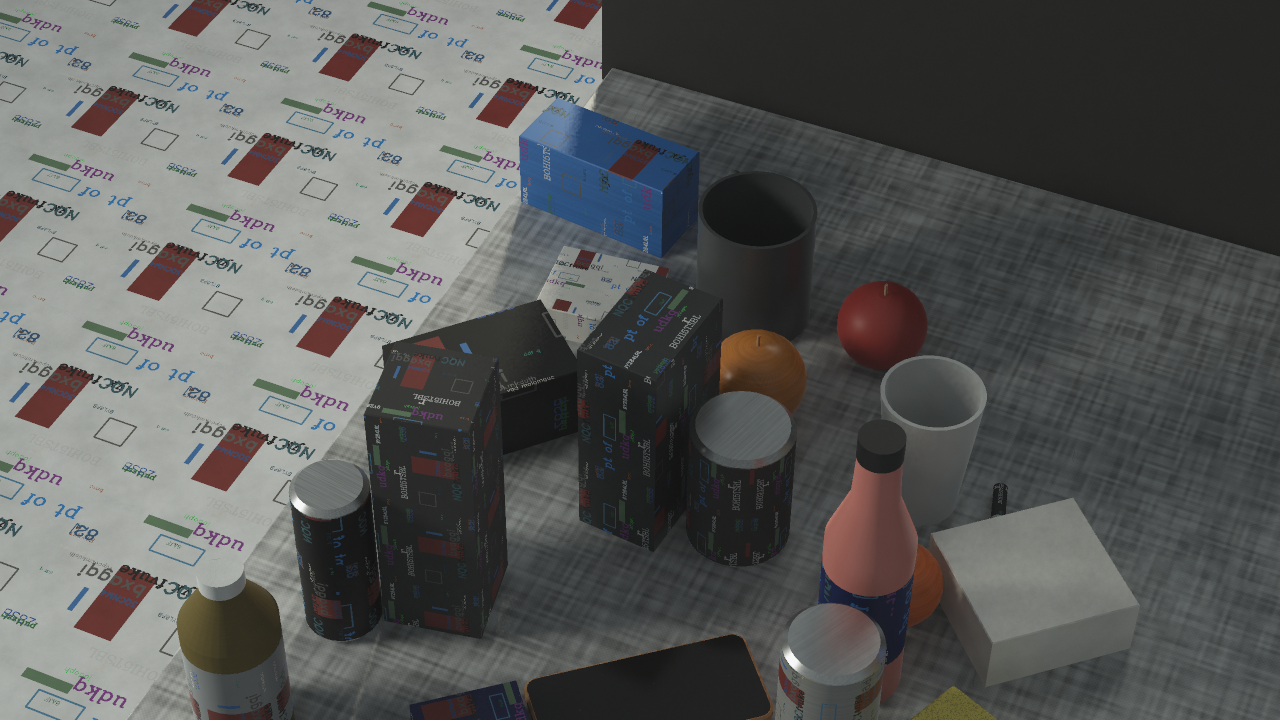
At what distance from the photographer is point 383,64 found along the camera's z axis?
11.800 ft

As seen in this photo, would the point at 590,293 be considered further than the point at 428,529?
Yes

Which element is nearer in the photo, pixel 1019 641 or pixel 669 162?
pixel 1019 641

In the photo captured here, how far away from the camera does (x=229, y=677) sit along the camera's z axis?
1.557m

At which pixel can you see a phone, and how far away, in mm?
(658,686), 1659 mm

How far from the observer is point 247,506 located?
297.5 cm

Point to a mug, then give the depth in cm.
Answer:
[758,272], 184.7 cm

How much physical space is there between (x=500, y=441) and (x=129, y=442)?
1.500 m

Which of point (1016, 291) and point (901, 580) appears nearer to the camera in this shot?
point (901, 580)

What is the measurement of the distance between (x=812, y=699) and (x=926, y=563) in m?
0.183

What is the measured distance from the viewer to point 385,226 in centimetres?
334.2

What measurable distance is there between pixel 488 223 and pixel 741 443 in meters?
1.707

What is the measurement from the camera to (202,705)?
1.587m

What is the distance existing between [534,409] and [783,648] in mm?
341

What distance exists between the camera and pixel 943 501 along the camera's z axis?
1758mm

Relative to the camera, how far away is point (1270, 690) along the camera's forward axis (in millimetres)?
1671

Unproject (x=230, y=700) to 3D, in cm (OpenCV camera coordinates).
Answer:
(-26.1, 21.7, 157.3)

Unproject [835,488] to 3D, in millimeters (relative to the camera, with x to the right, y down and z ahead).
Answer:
(143, 94, 1801)

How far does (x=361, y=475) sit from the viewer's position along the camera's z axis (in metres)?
1.623
